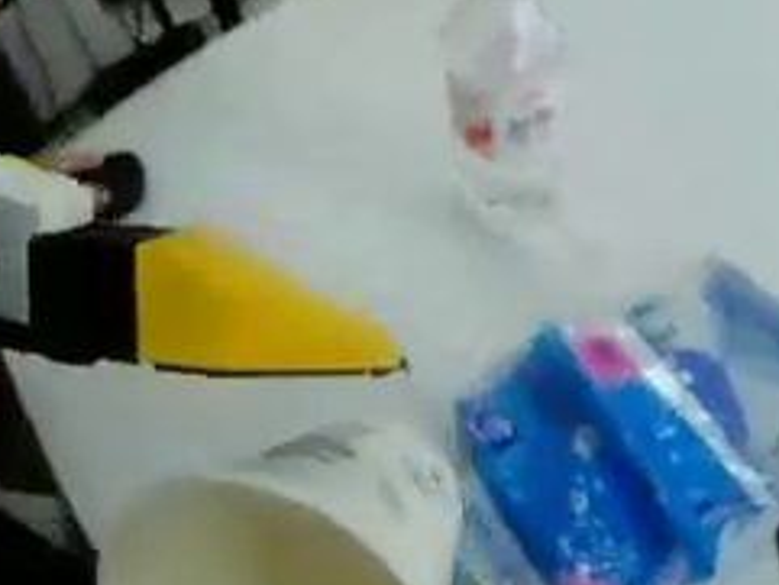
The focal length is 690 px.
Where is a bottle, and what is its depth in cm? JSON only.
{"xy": [502, 50], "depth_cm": 29.4}
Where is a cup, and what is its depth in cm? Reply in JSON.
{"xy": [231, 570], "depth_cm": 11.8}
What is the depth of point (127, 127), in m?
0.504
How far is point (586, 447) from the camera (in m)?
0.295
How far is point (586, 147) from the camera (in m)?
0.424
